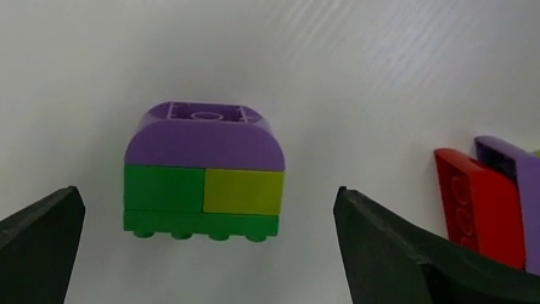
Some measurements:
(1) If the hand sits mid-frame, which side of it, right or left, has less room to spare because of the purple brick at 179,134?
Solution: left
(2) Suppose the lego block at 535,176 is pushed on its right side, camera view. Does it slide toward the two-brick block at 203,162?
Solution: yes
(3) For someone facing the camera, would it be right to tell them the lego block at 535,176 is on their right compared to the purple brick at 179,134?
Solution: no
